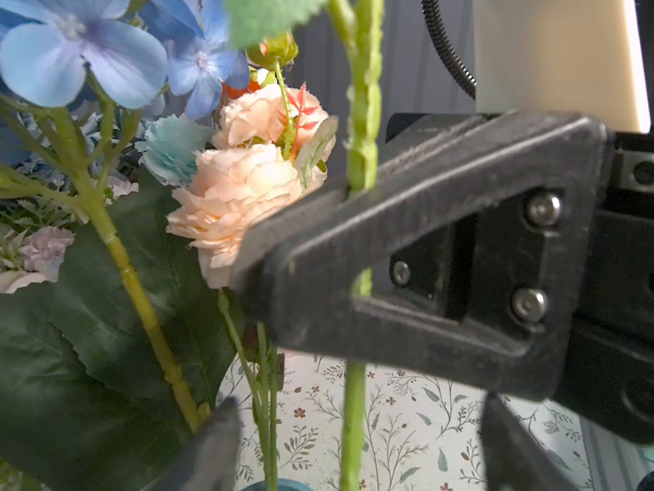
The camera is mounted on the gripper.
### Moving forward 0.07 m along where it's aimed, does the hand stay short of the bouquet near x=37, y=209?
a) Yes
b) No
a

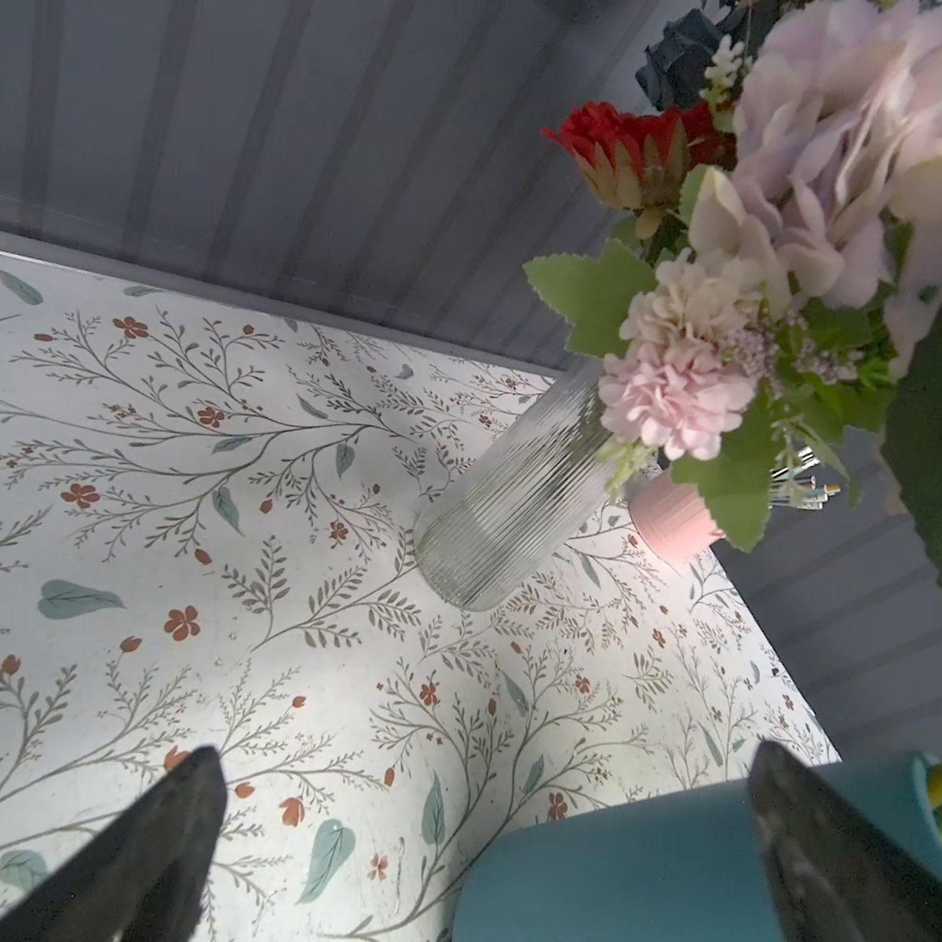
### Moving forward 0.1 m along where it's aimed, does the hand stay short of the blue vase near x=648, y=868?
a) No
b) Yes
a

